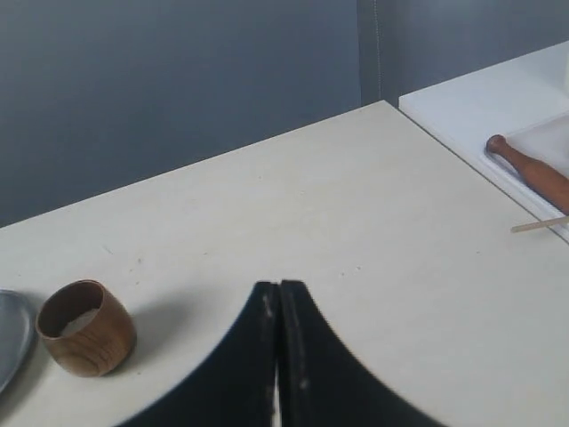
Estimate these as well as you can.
From the lens, pixel [154, 141] is about 0.922 meters away.
Pixel [71, 173] sits 0.896 meters from the camera.
The camera sees pixel [392, 52] at a depth of 1.029 meters.
Between pixel [121, 38] and pixel [490, 221], the more distant from the lens is pixel [121, 38].
Pixel [369, 185] is farther from the camera than pixel [307, 304] by 0.480 meters.
The real-world distance between pixel [490, 221] and pixel [369, 185] is approximately 0.151 meters.
Measured point to point, pixel [71, 173] and pixel [121, 38] are 0.293 meters apart.
